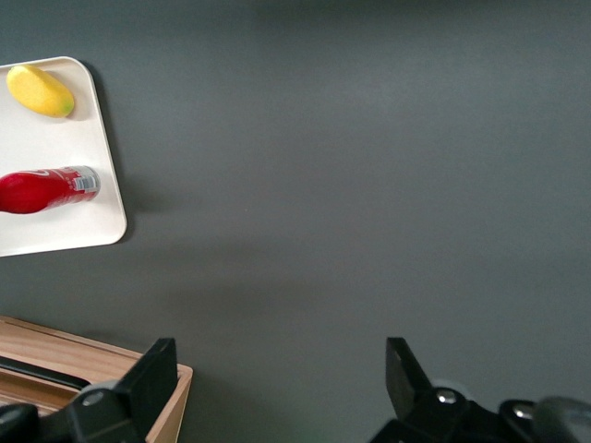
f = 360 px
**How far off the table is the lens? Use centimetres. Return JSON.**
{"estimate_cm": 51.1}

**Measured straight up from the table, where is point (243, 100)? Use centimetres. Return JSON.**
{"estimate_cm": 0.0}

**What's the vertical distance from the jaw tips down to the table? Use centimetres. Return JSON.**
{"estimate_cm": 37.2}

